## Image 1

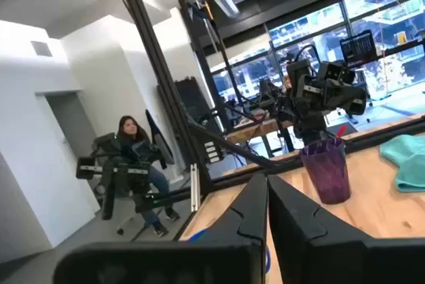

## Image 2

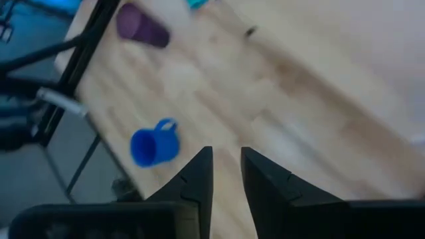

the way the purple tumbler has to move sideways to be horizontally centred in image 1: left.
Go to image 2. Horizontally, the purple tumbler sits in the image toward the left.
